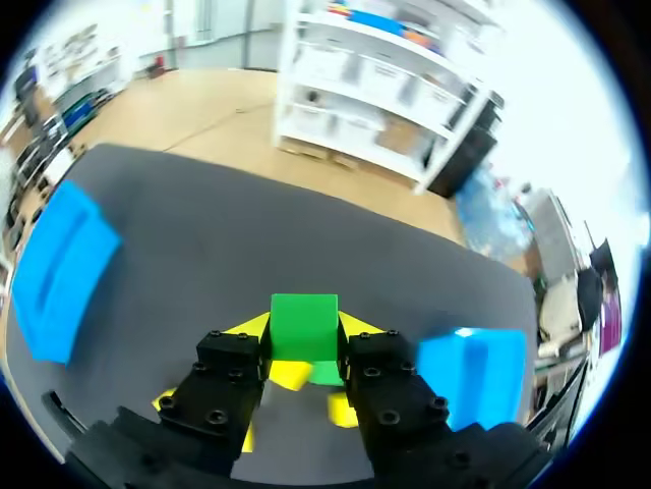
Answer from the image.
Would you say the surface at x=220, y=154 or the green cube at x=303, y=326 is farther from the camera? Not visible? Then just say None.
surface at x=220, y=154

